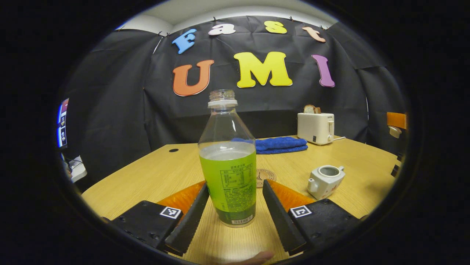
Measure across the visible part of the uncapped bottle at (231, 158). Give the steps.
Real size ≈ 5.8 cm
Edge pixels: (200, 161), (255, 156)
Size in pixels = √((255 − 200)² + (161 − 156)²) = 55 px
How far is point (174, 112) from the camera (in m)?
0.656
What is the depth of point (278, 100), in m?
0.600
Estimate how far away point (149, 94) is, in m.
0.635
